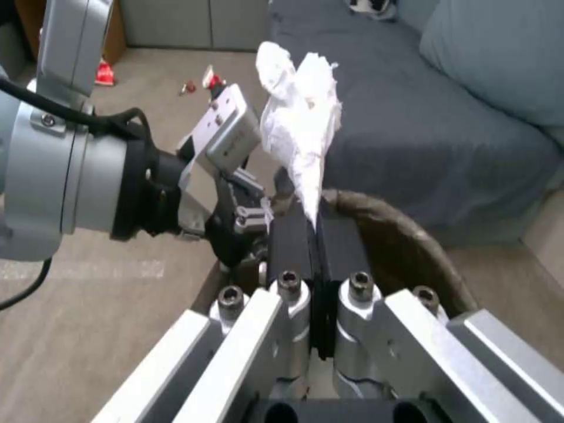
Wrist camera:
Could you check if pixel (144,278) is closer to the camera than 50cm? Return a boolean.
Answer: False
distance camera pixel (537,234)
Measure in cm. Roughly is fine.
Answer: 88cm
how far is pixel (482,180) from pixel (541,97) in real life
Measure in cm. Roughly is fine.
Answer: 20cm
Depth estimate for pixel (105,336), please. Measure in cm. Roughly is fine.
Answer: 62cm
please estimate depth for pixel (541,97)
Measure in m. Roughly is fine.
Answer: 0.70m
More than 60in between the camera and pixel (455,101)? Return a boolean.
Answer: False
